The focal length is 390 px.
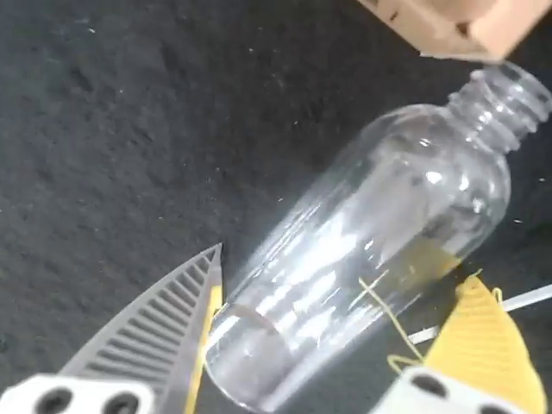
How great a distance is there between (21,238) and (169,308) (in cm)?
10.6

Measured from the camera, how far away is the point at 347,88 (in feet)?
0.393

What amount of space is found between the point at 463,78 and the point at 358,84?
0.095ft

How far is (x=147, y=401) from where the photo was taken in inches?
2.77

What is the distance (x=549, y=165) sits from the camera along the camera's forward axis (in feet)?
0.371

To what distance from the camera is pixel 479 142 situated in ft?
0.338

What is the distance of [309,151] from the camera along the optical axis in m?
0.128

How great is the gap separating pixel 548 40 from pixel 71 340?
20.9cm

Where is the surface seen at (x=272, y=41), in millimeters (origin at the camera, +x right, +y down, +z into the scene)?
(2, -49, 121)

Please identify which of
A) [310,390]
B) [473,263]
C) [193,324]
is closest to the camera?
[193,324]

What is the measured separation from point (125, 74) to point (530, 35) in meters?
0.123

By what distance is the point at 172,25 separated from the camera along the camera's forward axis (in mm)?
127

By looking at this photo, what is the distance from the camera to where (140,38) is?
13.1cm

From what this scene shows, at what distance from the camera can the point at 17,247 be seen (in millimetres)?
170

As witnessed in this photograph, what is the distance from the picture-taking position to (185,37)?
12.7cm

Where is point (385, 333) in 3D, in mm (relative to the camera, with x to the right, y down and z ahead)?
(43, 47, 141)

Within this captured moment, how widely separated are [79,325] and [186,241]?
0.232 feet

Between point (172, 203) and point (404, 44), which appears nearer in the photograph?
point (404, 44)

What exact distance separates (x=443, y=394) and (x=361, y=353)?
74 millimetres

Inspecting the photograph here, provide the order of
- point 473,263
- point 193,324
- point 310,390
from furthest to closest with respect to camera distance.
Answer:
point 310,390, point 473,263, point 193,324

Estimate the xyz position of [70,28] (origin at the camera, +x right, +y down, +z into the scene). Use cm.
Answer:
(-6.7, -6.0, 13.5)

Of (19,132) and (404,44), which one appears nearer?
(404,44)

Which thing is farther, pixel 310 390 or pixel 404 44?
pixel 310 390
